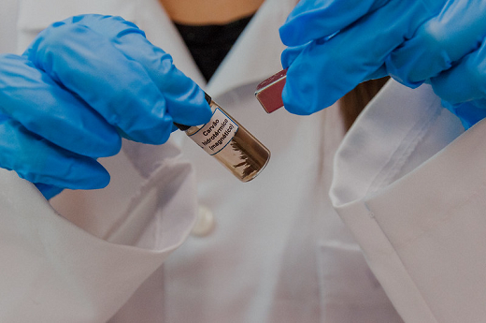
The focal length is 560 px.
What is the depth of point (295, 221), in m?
0.334
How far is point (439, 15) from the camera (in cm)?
23.3
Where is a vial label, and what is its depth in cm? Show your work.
Location: (216, 133)
Edge pixels: (201, 147), (230, 118)
Size in the image = √((230 - 201)² + (147 - 118)²) = 41 px
Physical size ≈ 1.9 cm
Distance = focal length × physical size / size in the image = 560 × 1.9 / 41 = 26.0 cm
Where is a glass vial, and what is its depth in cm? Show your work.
Location: (230, 143)
Edge pixels: (176, 124), (261, 169)
Size in the image = √((261 - 176)² + (169 - 124)²) = 96 px
Physical size ≈ 4.6 cm
Distance = focal length × physical size / size in the image = 560 × 4.6 / 96 = 26.8 cm
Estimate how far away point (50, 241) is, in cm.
25.2
